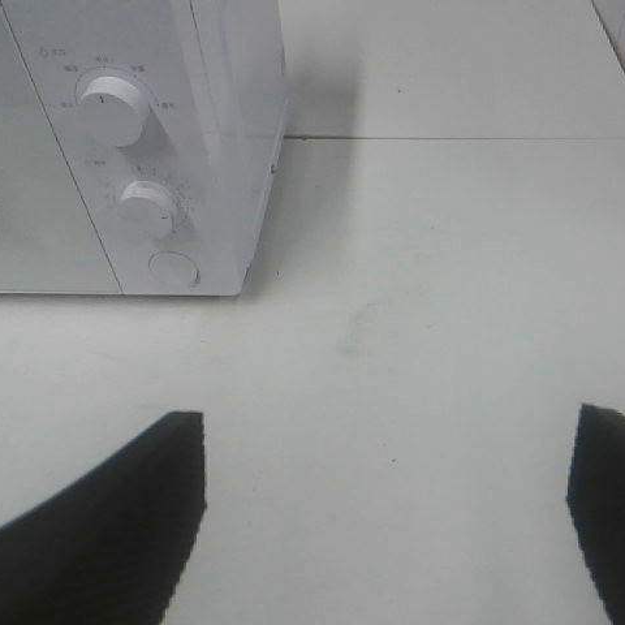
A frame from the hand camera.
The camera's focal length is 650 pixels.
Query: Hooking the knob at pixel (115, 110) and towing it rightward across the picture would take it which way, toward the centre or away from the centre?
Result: toward the centre
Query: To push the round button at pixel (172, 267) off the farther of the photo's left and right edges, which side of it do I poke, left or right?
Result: left
